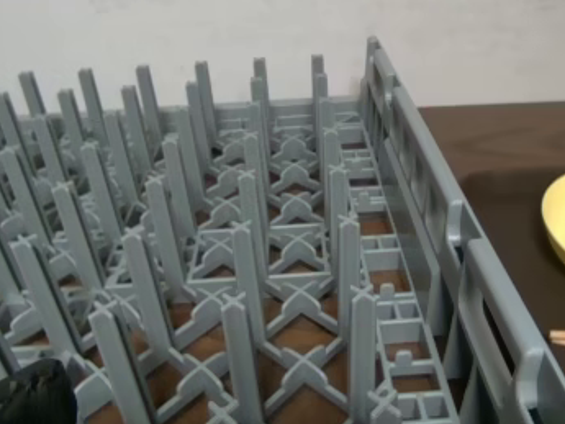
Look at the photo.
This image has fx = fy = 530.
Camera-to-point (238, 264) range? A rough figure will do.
~273 mm
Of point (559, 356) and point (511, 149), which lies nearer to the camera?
point (559, 356)
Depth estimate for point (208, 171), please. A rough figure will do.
~479 mm
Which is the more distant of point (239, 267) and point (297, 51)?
point (297, 51)
